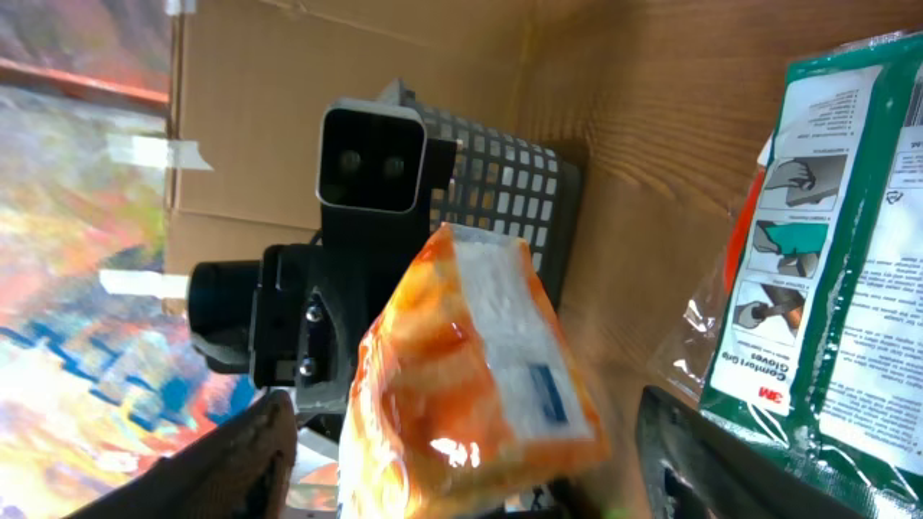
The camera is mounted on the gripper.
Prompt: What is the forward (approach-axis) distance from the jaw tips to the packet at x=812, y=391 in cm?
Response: About 16.6cm.

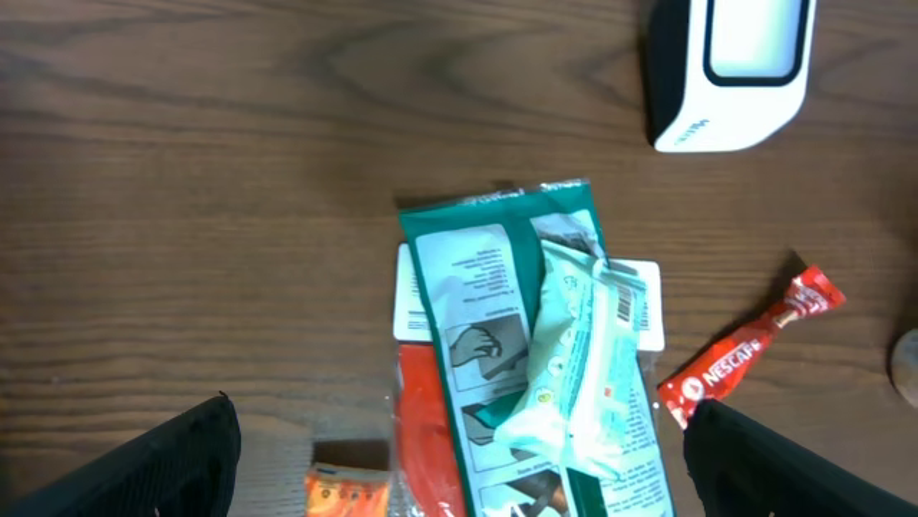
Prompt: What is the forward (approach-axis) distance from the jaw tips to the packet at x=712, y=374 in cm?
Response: About 20.7cm.

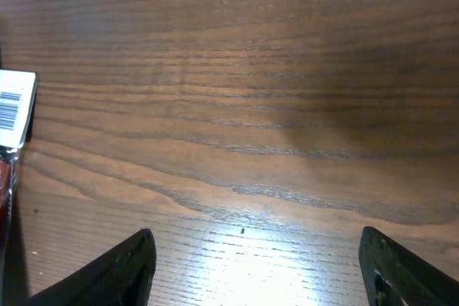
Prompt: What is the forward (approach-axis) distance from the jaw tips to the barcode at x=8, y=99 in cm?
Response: About 15.5cm.

